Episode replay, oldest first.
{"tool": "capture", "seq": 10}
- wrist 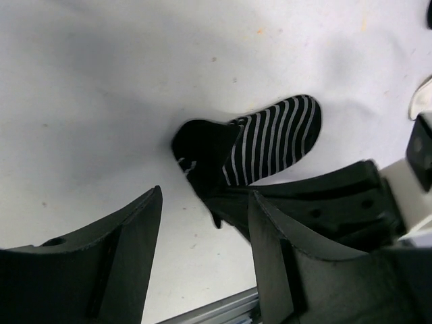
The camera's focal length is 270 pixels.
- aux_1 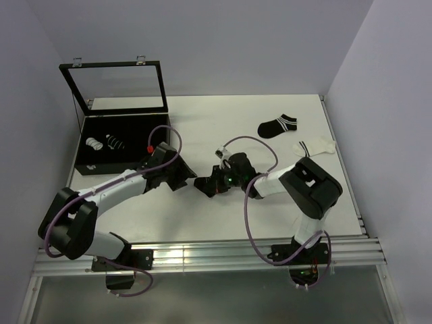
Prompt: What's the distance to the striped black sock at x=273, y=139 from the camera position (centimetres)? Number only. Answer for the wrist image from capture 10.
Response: 25.4

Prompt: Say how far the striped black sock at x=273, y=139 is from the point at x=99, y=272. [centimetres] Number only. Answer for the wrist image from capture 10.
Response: 20.9

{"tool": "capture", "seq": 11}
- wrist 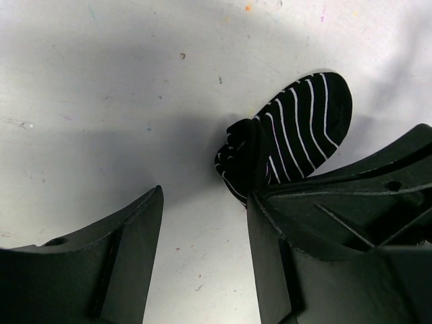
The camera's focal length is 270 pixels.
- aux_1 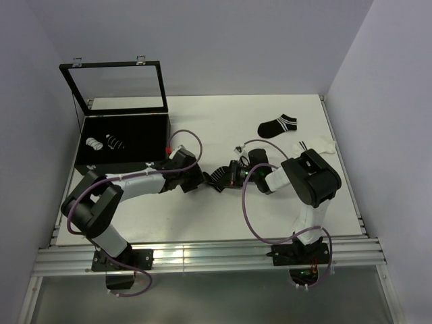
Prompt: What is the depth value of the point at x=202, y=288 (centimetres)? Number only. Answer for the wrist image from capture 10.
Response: 32.3

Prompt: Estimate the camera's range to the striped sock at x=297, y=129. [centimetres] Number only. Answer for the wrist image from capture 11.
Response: 18.6

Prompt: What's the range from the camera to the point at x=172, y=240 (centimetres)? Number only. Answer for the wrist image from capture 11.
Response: 18.1

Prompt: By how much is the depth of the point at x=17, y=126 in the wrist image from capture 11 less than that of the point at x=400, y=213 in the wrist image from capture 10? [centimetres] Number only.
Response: 6.8

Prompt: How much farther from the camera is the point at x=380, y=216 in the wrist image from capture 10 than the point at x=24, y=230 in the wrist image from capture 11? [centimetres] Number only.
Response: 3.4

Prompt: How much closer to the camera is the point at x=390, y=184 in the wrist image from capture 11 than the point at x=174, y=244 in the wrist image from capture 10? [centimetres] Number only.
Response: 9.0

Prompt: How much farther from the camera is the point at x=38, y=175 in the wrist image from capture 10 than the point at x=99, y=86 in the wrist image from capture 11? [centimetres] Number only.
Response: 3.4

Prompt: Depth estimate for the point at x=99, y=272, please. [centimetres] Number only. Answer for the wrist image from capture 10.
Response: 7.2

